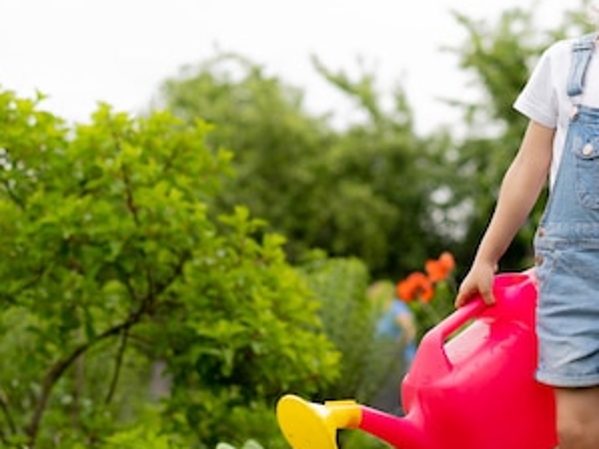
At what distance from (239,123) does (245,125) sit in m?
0.08

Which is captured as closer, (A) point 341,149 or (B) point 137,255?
(B) point 137,255

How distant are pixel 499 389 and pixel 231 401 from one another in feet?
6.91

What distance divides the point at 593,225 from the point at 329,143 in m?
14.5

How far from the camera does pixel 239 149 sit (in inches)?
669

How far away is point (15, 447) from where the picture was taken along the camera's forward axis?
186 inches

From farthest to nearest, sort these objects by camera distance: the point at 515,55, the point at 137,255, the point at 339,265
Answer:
1. the point at 515,55
2. the point at 339,265
3. the point at 137,255

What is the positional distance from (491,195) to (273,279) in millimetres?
10434

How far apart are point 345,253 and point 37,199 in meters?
12.2

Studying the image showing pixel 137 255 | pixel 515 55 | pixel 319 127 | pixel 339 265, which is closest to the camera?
pixel 137 255

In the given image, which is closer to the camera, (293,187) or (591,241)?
(591,241)

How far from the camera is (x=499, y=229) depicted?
3.11m

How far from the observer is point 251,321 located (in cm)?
477

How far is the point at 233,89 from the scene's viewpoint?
18.1 meters

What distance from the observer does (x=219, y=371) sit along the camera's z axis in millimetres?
4915

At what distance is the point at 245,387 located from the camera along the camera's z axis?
16.2ft

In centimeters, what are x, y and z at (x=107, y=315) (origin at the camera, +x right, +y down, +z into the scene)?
(-67, 32, 506)

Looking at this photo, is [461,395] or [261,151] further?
[261,151]

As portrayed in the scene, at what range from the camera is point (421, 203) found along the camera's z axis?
17084 millimetres

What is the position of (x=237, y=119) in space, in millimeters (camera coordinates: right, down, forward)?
(-728, -1235, 17035)

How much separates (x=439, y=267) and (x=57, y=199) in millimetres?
2175

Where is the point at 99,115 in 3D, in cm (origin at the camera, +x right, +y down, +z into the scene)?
(-67, -36, 487)

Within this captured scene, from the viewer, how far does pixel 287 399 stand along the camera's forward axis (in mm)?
2872
